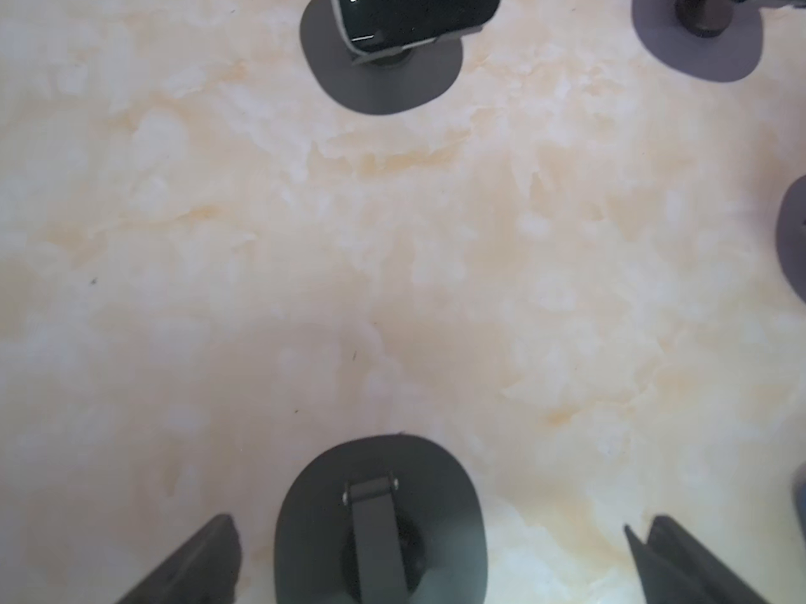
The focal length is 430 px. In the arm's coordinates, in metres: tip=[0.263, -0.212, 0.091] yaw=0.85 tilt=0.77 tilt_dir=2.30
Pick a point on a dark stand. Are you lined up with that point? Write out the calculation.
Dark stand: pixel (378, 550)
Where the gripper would land if lowered vertically: (409, 494)
Offset right in the image ≈ -0.012 m
Offset up in the image ≈ -0.014 m
Image right, in the arm's axes = (cos(yaw), sin(yaw)) = (cos(0.85), sin(0.85)) = (0.660, 0.751)
Image up, in the arm's axes = (-sin(yaw), cos(yaw)) = (-0.751, 0.660)
Move = offset right × image right + offset up × image up = -0.012 × (0.660, 0.751) + (-0.014) × (-0.751, 0.660) = (0.003, -0.018) m
Goal = tip + move = (0.263, -0.212) + (0.003, -0.018) = (0.266, -0.230) m
Length of the move = √(0.003² + (-0.018)²) = 0.018 m
Lined up (within 0.02 m)? 0.018 < 0.02, so yes
